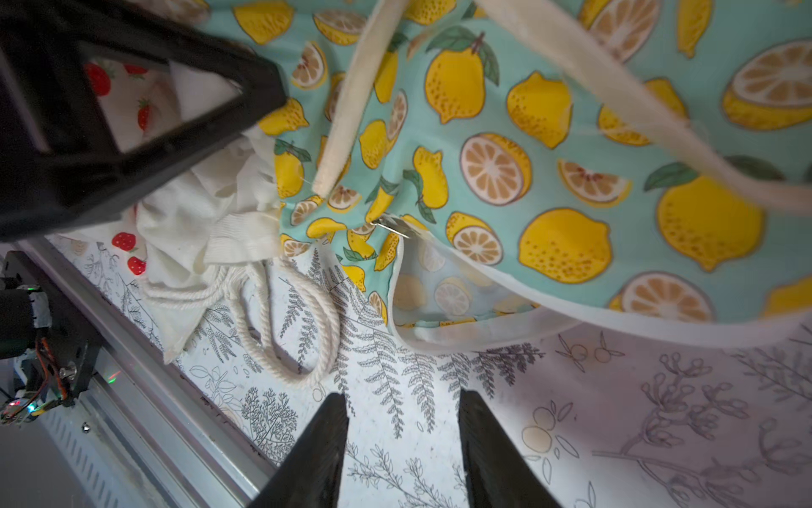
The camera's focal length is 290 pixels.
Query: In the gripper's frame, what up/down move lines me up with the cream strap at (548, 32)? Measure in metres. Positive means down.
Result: -0.104
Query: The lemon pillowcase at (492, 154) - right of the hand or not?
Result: Yes
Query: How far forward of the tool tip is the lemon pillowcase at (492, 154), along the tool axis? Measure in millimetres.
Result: 27
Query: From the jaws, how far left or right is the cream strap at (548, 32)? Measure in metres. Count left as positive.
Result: -0.042
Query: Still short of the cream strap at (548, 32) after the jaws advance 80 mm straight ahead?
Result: No
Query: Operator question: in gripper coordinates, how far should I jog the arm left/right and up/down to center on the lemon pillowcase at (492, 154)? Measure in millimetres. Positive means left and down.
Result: (-27, -74)
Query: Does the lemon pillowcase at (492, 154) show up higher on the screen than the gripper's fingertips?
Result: Yes
